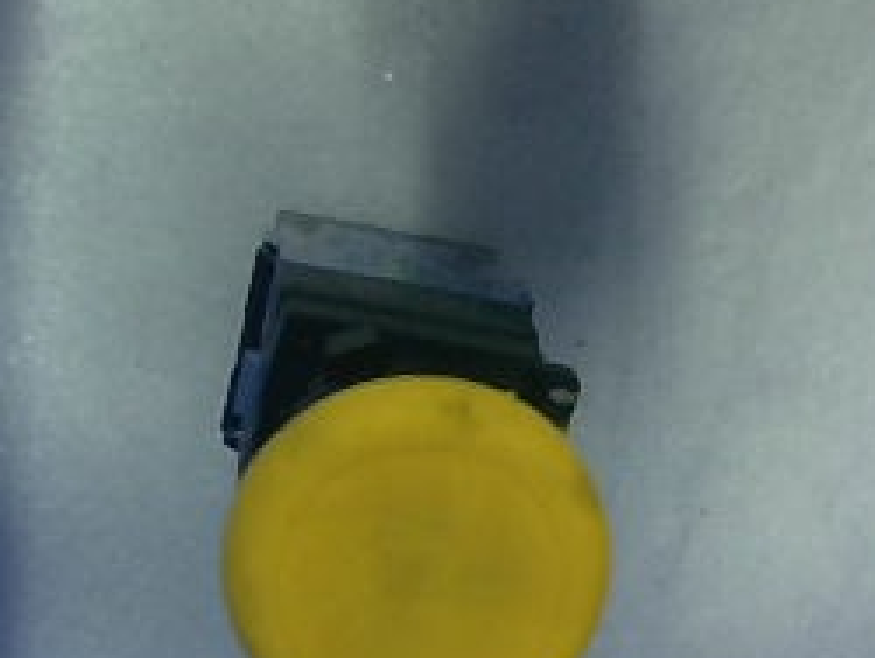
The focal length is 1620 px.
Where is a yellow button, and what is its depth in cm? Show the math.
Pixel: (421, 540)
Endpoints: (225, 560), (607, 560)
Span in pixels = 607 − 225 = 382 px
Actual span ≈ 3.7 cm
Depth = focal length × actual span ÷ span in pixels = 1620 × 3.7 ÷ 382 = 15.7 cm
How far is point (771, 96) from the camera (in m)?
0.227
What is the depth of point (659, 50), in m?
0.225
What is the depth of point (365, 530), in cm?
15.5
